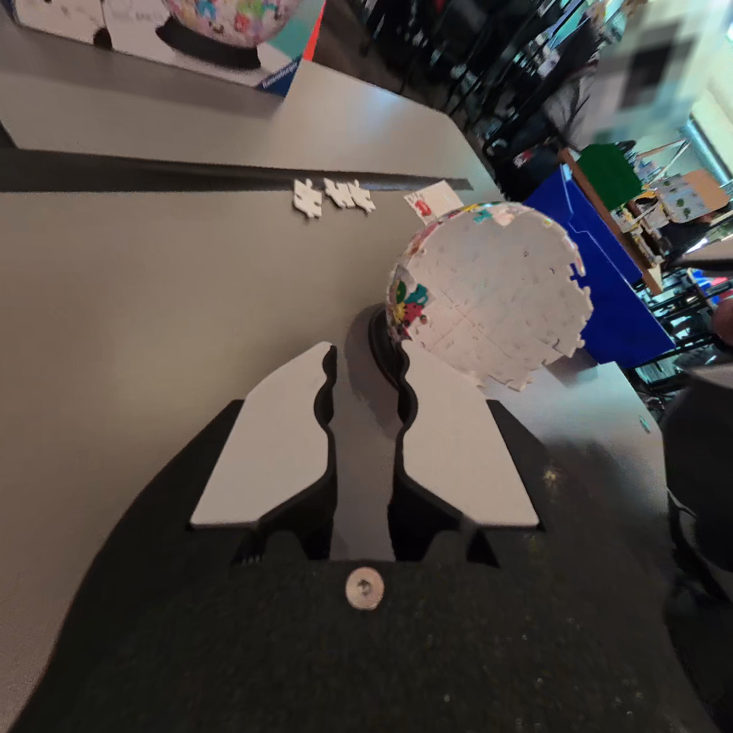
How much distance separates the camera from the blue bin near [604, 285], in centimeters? 45.1 centimetres
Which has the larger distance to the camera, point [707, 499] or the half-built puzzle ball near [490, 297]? point [707, 499]
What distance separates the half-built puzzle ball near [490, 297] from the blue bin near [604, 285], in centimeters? 38.6 centimetres
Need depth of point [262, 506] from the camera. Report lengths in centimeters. 6.5 centimetres
